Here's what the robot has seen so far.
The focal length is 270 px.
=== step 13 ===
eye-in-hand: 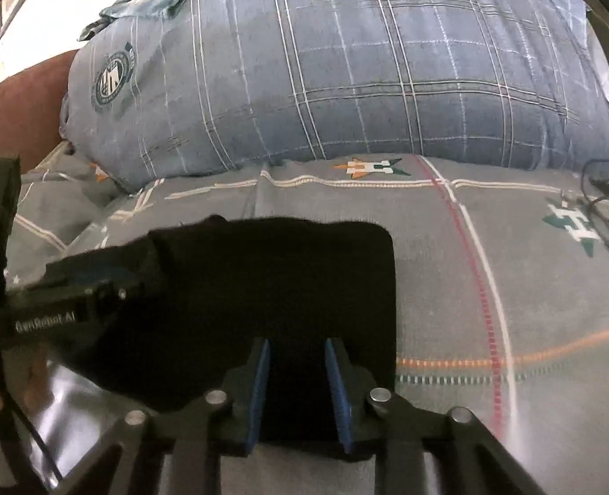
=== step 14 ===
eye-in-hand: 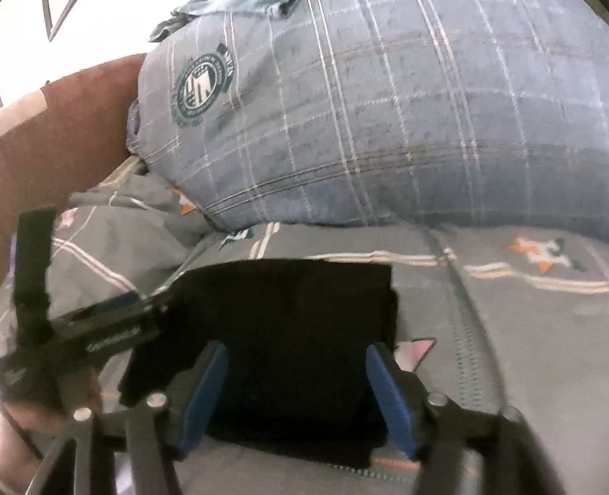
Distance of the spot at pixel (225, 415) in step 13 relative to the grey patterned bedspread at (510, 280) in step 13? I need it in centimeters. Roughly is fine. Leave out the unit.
19
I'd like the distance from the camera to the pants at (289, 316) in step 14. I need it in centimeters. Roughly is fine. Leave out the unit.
17
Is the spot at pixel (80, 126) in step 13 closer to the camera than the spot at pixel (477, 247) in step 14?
no
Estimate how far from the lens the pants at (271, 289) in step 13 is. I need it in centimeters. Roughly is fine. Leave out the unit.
15
